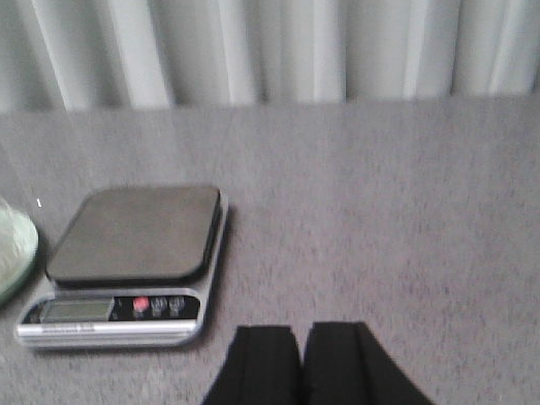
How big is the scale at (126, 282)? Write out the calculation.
Actual size ≈ 14.2 cm
Opposite edges: (45, 268), (216, 265)
Apparent size = sqrt((216 - 45)^2 + (268 - 265)^2) = 171 px
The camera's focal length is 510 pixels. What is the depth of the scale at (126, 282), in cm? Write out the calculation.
Distance = focal length * actual size / apparent size = 510 * 14.2 / 171 = 42.4 cm
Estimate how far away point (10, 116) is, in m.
0.79
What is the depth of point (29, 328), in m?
0.40
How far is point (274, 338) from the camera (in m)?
0.10
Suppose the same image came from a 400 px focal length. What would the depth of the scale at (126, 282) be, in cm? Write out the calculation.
Distance = focal length * actual size / apparent size = 400 * 14.2 / 171 = 33.2 cm
